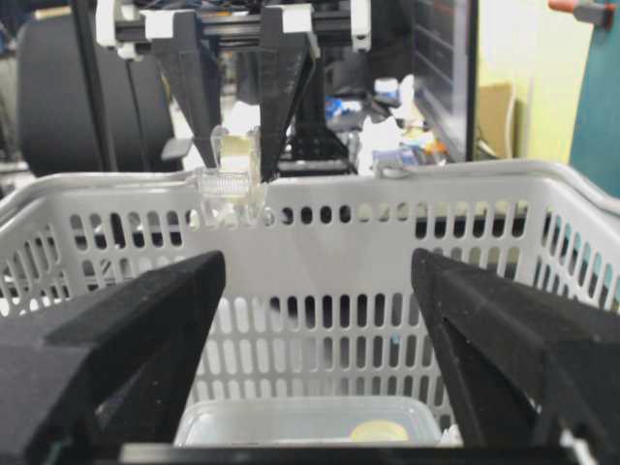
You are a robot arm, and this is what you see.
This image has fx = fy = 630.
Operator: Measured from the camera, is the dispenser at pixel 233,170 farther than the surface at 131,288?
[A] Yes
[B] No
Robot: A
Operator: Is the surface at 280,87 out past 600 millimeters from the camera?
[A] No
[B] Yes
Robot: A
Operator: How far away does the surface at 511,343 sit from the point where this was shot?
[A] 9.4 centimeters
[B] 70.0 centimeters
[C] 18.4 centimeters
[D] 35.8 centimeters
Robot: A
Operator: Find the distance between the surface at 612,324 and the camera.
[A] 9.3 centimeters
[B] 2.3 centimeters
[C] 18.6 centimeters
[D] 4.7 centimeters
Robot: A
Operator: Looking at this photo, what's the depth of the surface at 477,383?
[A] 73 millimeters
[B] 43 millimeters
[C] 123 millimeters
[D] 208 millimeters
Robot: C
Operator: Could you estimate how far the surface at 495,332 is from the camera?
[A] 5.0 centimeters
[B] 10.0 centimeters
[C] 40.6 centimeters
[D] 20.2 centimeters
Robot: B
